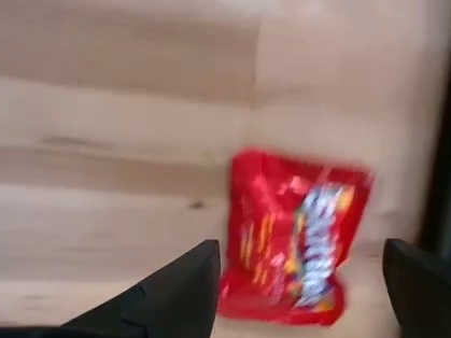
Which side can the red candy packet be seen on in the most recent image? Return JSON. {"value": "right"}
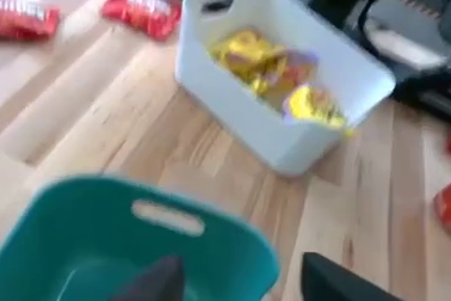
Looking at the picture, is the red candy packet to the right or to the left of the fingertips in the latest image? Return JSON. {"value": "left"}
